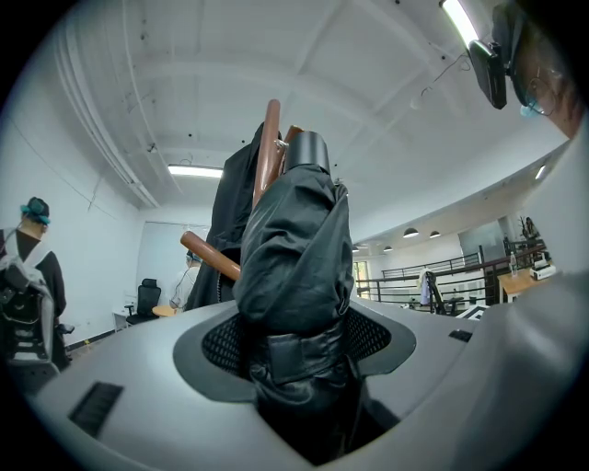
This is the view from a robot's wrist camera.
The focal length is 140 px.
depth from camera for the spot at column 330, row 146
266cm.
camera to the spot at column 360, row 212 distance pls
398cm.
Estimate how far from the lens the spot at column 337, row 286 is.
10cm.
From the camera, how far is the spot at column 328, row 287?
9cm.
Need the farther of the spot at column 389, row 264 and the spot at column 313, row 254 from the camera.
The spot at column 389, row 264.
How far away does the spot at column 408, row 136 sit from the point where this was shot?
199cm.
